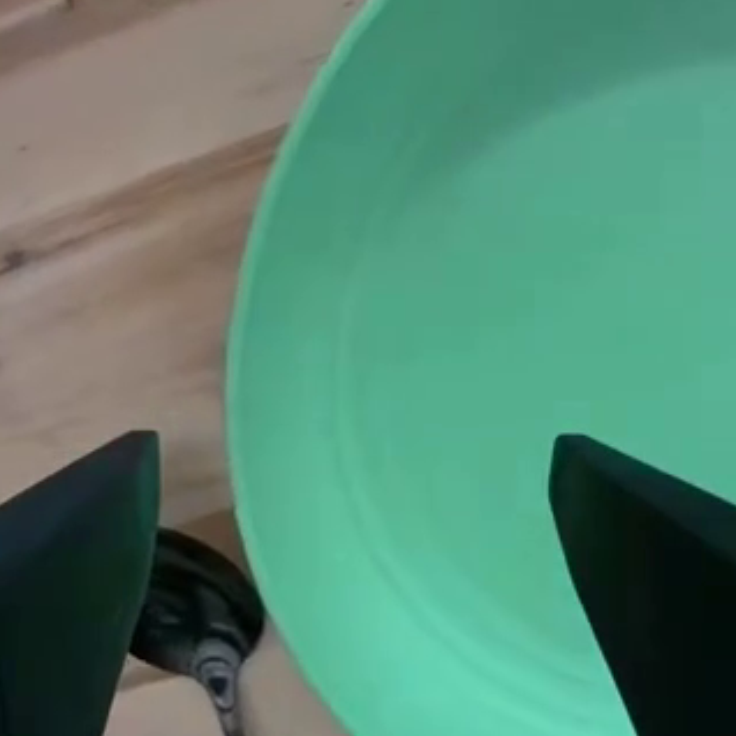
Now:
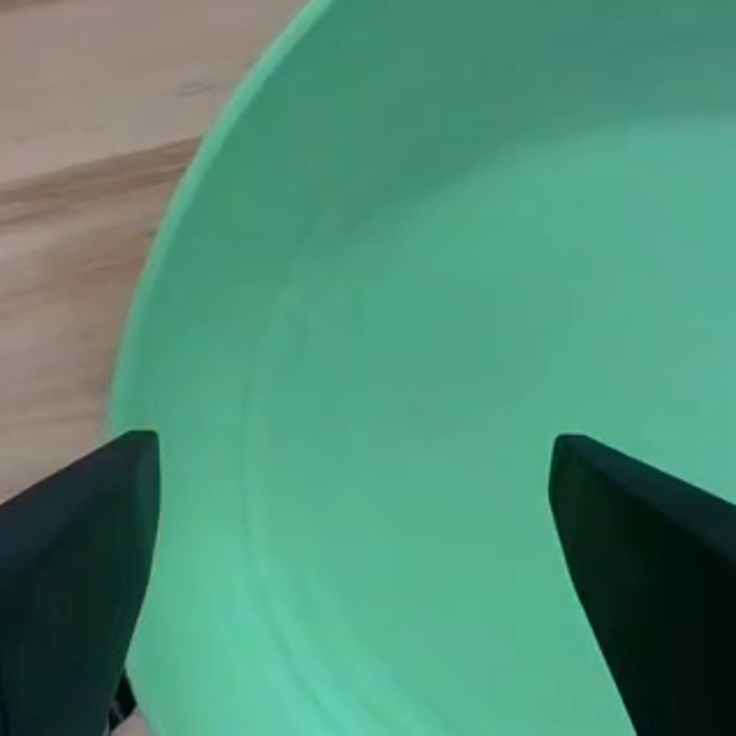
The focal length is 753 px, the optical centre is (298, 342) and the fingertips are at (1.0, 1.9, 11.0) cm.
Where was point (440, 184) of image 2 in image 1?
[486, 149]
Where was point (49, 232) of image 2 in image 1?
[140, 234]
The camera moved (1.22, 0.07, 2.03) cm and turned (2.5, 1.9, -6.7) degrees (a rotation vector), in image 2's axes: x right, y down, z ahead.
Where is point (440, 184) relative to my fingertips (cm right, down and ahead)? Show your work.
Match in image 1: (486, 149)
Lens distortion: small
Without the rotation = (486, 149) rotated by (-2.5, -1.9, 6.7) degrees = (477, 206)
Shift in x = 477 - 440 = 37 px
Pixels from centre = 477 - 298 = 179 px
Depth = (focal length × move right - pixels from centre × move ahead) / shift = (753 × 1.22 - 179 × 2.03) / 37 = (918.66 - 363.37) / 37 = 555.29 / 37 = 15.0 cm
Right of the camera = (x - centre x) × depth / focal length = (440 - 298) × 15.0 / 753 = 2.8 cm
Down from the camera = (y - centre y) × depth / focal length = (184 - 342) × 15.0 / 753 = -3.1 cm
Offset = (right, down, depth) - fingertips = (2.8, -3.1, 15.0) - (1.0, 1.9, 11.0) = (1.8, -5.0, 4.0) cm
Between the fingers? no
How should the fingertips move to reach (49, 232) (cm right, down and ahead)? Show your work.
Match in image 1: (140, 234)
Lens distortion: small
Without the rotation = (140, 234) rotated by (-2.5, -1.9, 6.7) degrees = (127, 247)
Shift in x = 127 - 49 = 78 px
Pixels from centre = 127 - 298 = -171 px
Depth = (focal length × move right - pixels from centre × move ahead) / shift = (753 × 1.22 - (-171) × 2.03) / 78 = (918.66 - (-347.13)) / 78 = 1265.79 / 78 = 16.2 cm
Right of the camera = (x - centre x) × depth / focal length = (49 - 298) × 16.2 / 753 = -5.4 cm
Down from the camera = (y - centre y) × depth / focal length = (232 - 342) × 16.2 / 753 = -2.4 cm
Offset = (right, down, depth) - fingertips = (-5.4, -2.4, 16.2) - (1.0, 1.9, 11.0) = (-6.4, -4.3, 5.2) cm
Between the fingers? no
